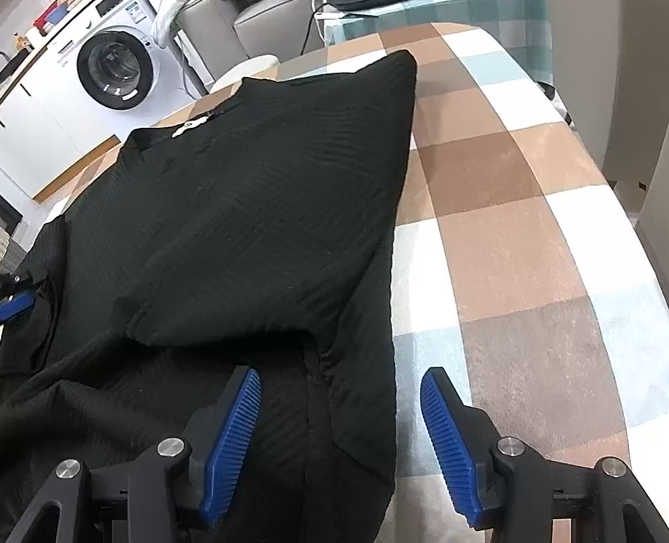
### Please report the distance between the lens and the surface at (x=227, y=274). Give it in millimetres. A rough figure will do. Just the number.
210

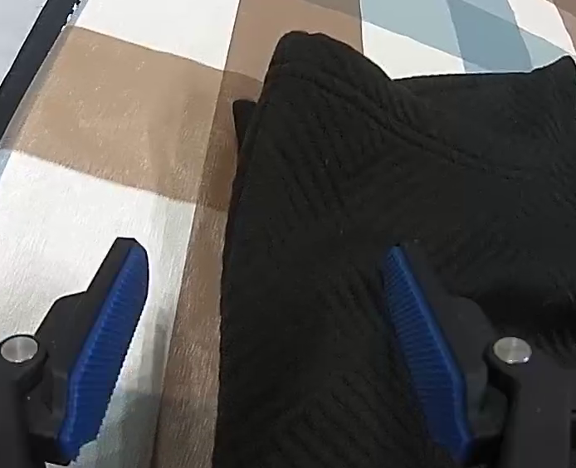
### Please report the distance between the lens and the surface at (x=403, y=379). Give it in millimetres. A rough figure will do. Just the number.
170

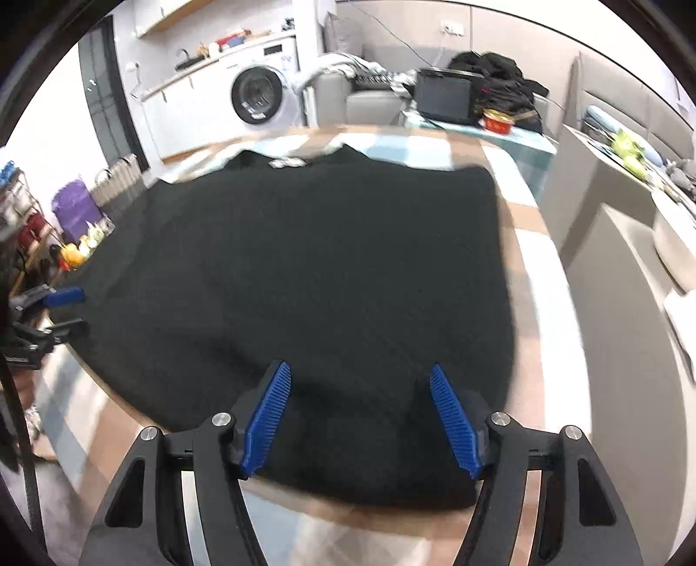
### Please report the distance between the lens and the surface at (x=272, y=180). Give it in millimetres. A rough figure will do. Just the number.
291

